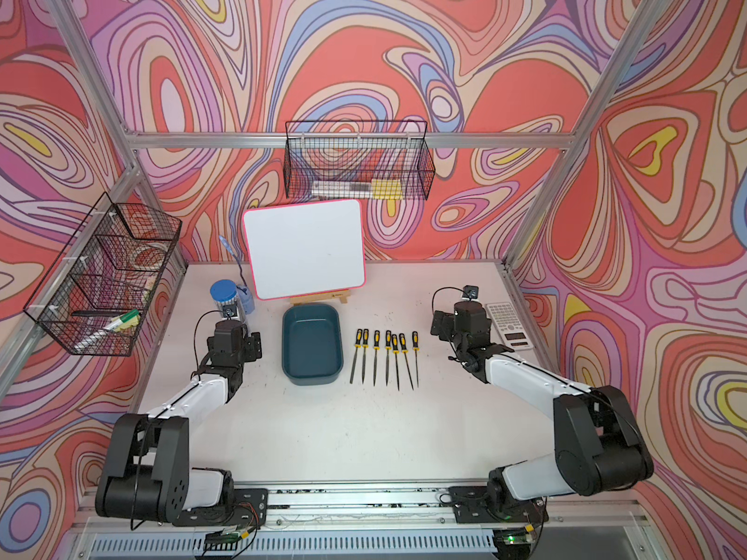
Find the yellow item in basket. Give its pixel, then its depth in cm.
(389, 186), 92.4 cm
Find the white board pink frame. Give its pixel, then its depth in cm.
(310, 248), 104.5 cm
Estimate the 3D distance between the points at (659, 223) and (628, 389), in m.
0.36
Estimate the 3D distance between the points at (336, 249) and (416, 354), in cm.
39.3
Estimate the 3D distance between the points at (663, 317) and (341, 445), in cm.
72.9
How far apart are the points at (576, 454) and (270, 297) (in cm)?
83.0
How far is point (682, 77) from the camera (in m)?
0.65
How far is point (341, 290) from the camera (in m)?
1.09
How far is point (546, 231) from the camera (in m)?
1.05
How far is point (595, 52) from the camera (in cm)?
77.5
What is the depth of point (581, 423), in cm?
44.8
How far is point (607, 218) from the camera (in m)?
0.82
